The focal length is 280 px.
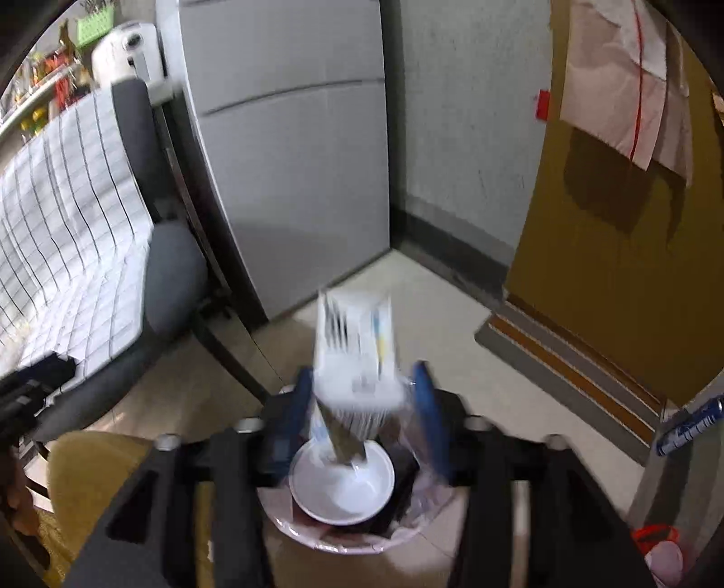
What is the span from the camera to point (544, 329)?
2.338ft

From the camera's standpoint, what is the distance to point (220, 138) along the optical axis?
1.385ft

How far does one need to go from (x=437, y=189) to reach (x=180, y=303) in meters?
0.78

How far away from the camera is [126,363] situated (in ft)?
0.64

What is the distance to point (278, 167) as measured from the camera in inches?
21.58

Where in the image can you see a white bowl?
(342, 484)

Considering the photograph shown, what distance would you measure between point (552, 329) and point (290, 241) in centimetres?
79.9

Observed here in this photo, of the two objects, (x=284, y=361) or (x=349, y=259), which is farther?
(x=349, y=259)

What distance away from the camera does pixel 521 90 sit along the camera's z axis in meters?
0.41

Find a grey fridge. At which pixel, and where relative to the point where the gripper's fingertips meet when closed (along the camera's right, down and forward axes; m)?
[290,158], offset (-0.161, -0.367, 0.426)

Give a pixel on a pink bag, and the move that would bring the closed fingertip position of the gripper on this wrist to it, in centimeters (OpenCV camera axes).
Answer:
[344,543], offset (-2.1, 24.3, 10.9)

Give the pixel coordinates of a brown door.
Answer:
[625, 272]

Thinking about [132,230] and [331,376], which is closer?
[331,376]

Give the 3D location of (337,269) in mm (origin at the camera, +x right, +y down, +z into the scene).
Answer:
(-74, -114, 880)

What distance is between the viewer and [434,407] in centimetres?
8.7

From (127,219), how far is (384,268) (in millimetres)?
784

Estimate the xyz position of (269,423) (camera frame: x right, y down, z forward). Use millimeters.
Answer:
(-29, 38, 80)

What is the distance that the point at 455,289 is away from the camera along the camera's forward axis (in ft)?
2.85

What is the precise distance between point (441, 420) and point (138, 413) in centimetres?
91.6

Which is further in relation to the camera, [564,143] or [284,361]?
[284,361]

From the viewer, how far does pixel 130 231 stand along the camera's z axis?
0.39 meters
